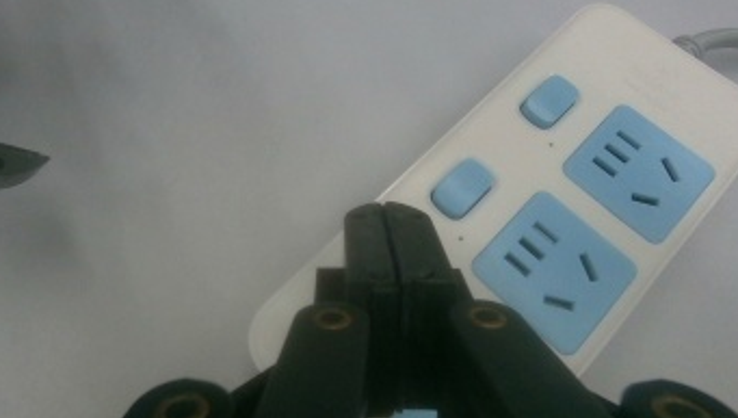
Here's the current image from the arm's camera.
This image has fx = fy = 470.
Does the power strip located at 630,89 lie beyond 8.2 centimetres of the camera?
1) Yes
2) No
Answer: 1) Yes
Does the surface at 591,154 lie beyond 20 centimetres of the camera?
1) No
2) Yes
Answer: 1) No
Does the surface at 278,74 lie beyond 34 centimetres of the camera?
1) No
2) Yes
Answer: 1) No
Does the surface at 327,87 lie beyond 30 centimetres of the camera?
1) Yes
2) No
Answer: 2) No
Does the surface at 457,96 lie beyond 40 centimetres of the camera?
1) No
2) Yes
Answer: 1) No
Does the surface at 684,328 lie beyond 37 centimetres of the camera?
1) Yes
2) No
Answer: 2) No
